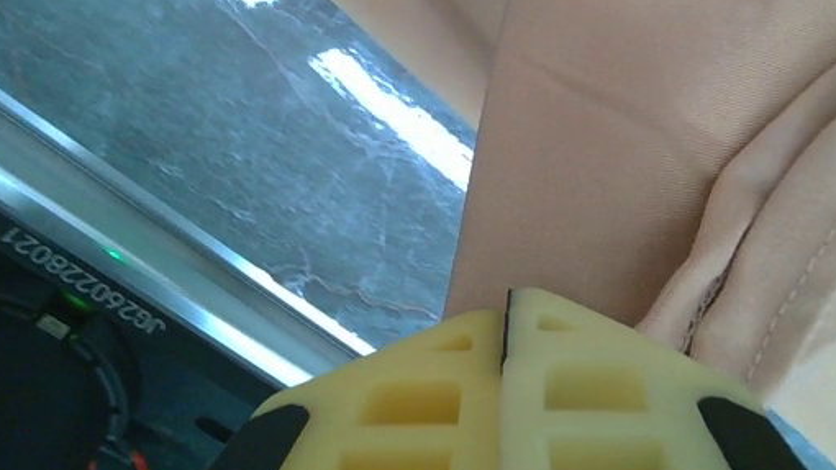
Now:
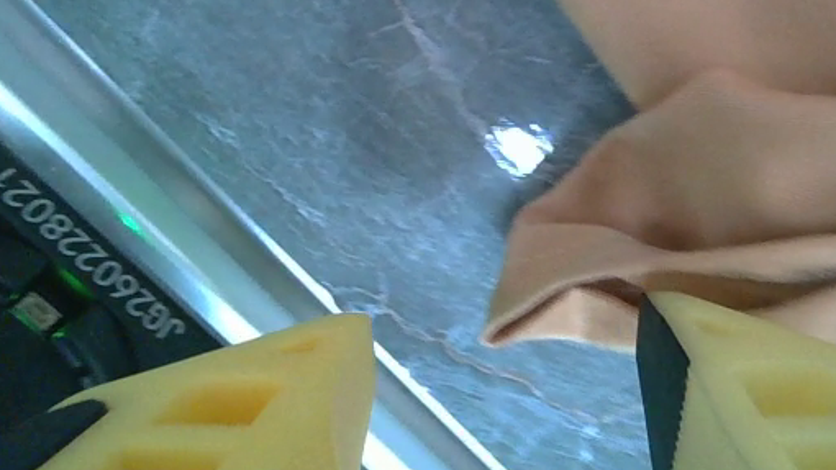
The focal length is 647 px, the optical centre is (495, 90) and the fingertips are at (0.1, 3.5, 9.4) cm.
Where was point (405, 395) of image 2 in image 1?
[325, 337]
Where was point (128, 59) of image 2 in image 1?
[93, 130]
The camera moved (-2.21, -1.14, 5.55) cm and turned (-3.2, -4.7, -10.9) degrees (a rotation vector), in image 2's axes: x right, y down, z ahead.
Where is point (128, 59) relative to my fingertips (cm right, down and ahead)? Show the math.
Match in image 1: (93, 130)
Lens distortion: small
Without the rotation = (93, 130) rotated by (3.2, 4.7, 10.9) degrees = (165, 25)
Disparity in x = 165 - 128 = 37 px
Pixels from centre = 165 - 495 = -330 px
Depth = (focal length * move right - pixels from centre * move ahead) / disparity = (647 * (-2.21) - (-330) * 5.55) / 37 = (-1429.87 - (-1831.5)) / 37 = 401.63 / 37 = 10.9 cm
Right of the camera = (x - centre x) * depth / focal length = (128 - 495) * 10.9 / 647 = -6.2 cm
Down from the camera = (y - centre y) * depth / focal length = (59 - 90) * 10.9 / 647 = -0.5 cm
Offset = (right, down, depth) - fingertips = (-6.2, -0.5, 10.9) - (0.1, 3.5, 9.4) = (-6.3, -4.0, 1.5) cm
Between the fingers? no
